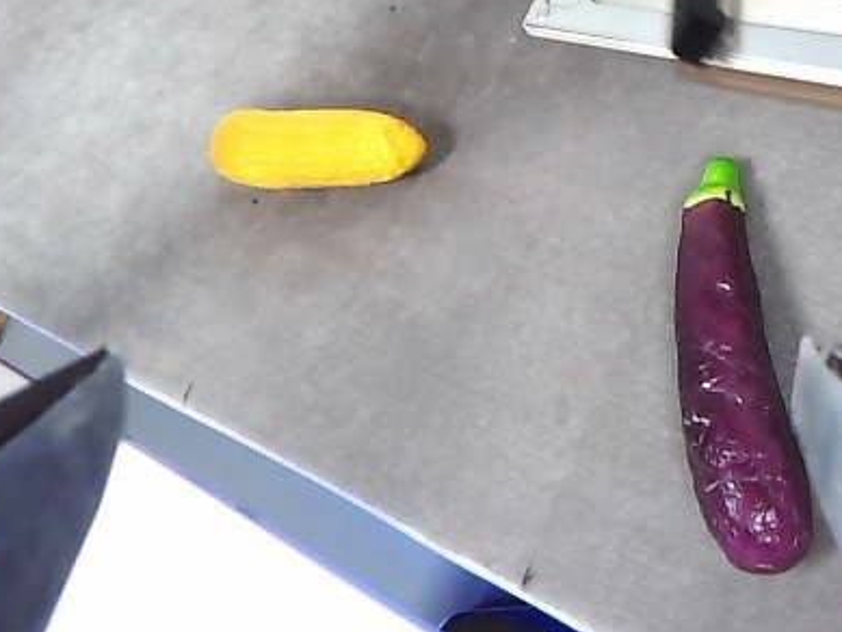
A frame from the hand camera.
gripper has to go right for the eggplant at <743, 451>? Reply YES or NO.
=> YES
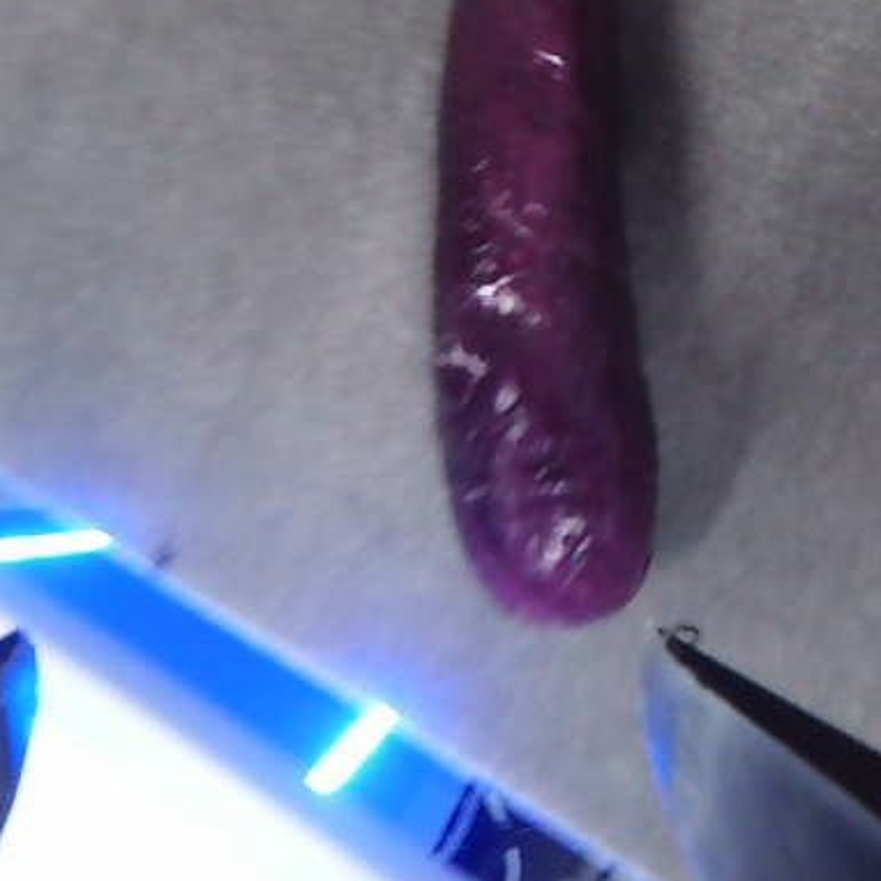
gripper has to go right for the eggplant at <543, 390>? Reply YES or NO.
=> YES
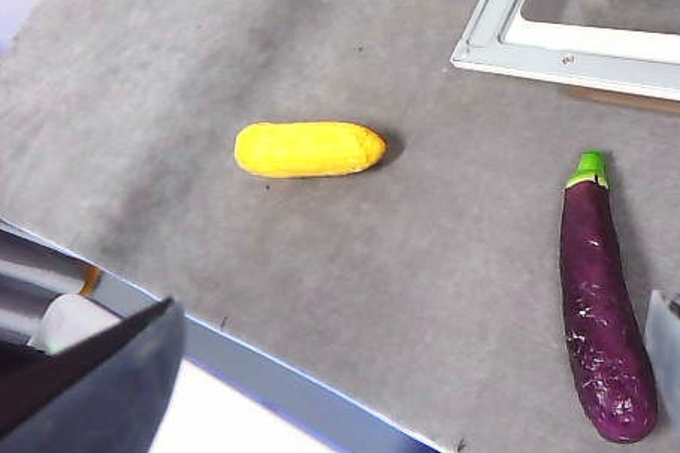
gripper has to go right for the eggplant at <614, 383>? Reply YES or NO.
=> YES
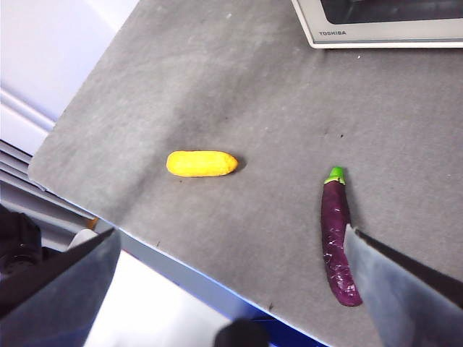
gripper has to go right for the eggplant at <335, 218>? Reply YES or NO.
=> YES
